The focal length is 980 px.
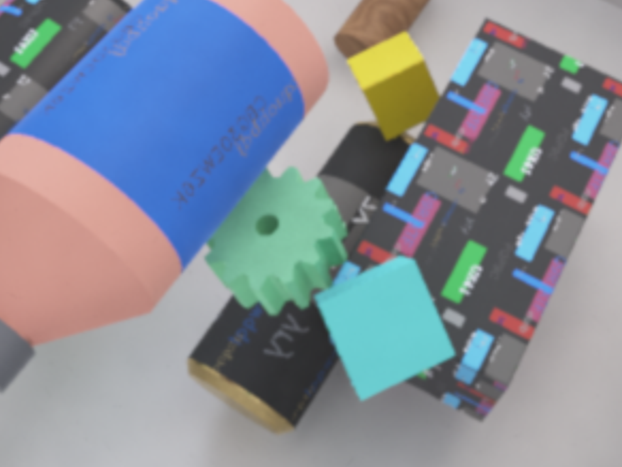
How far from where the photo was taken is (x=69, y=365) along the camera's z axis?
0.462 meters

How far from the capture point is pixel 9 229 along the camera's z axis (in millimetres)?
279

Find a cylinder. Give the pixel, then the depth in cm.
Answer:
(388, 7), 48.0 cm

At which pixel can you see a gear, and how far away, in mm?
(277, 242), 331 mm

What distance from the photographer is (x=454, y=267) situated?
1.104 feet

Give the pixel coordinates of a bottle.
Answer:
(126, 169)

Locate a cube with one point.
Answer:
(395, 84)

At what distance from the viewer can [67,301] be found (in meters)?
0.285

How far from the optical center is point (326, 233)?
0.327 m

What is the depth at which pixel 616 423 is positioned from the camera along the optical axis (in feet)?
1.388

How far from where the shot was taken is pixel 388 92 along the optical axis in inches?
15.96
